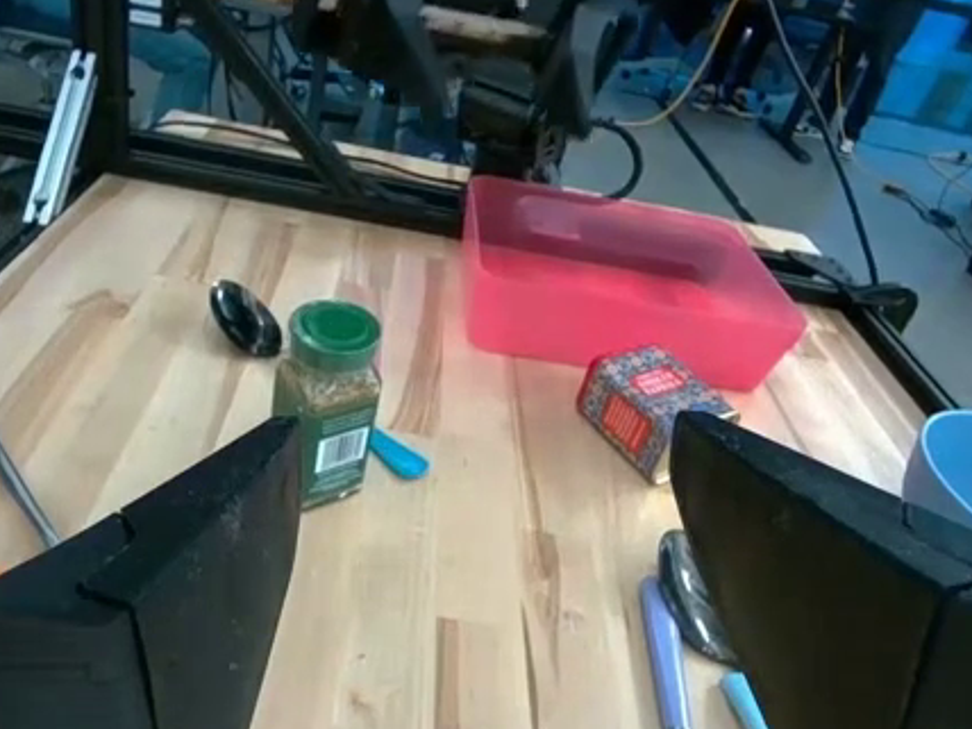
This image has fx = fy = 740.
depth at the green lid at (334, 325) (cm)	36
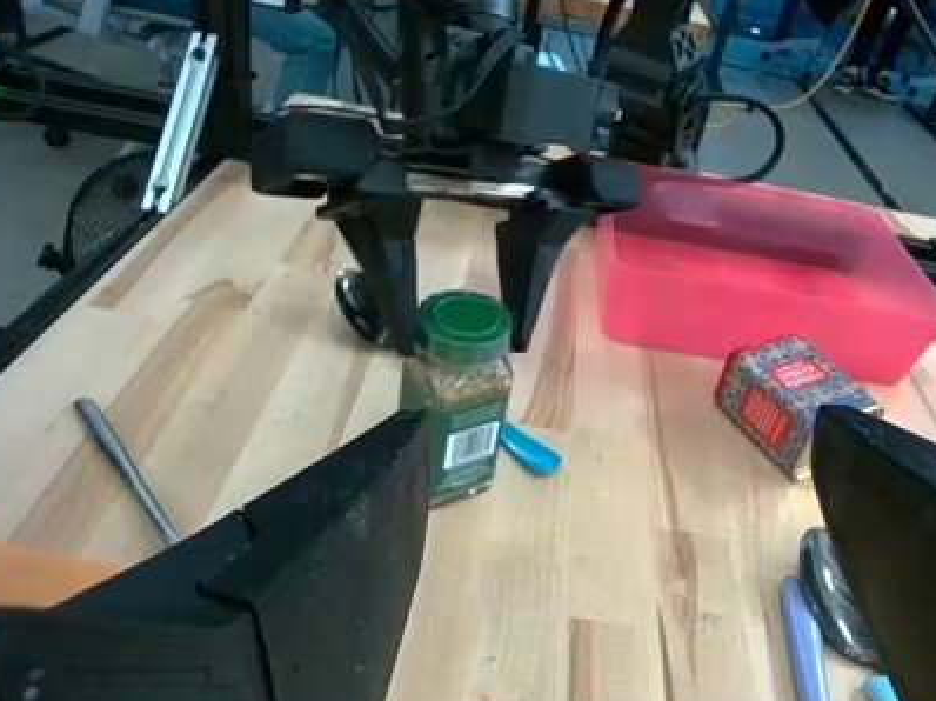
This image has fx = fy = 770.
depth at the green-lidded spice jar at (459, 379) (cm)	35
